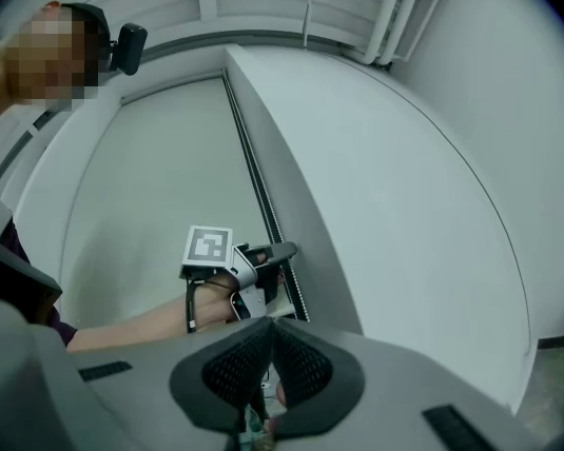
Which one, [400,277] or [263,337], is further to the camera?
[400,277]

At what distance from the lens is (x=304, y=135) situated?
25.9 cm

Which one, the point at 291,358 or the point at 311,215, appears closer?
the point at 291,358

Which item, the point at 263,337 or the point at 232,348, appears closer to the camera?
the point at 232,348

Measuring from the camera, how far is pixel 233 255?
22.0 cm

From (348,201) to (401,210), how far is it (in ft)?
0.299

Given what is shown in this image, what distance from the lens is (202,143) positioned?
524 mm

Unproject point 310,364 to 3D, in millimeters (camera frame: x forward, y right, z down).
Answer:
(65, 16, 71)

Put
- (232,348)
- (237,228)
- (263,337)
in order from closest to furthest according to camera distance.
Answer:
(232,348) → (263,337) → (237,228)

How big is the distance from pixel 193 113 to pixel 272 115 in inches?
24.18

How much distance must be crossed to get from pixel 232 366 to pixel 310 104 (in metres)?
0.426

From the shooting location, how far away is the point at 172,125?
1.828ft

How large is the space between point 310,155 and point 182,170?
433 millimetres

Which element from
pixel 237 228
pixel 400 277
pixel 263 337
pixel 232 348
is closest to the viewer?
pixel 232 348

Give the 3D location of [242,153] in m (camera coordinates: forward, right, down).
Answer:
(0.528, -0.134, -0.256)

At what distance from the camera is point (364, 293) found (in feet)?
0.555

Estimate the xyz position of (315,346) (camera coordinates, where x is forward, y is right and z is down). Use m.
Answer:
(0.065, 0.017, 0.058)

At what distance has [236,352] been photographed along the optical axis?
0.064m

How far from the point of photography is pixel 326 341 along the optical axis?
0.066 m

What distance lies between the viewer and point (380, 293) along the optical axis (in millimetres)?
169

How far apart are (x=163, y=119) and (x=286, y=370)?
966 mm

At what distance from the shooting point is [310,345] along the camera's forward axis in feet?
0.222

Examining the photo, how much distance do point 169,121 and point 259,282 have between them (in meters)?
0.818
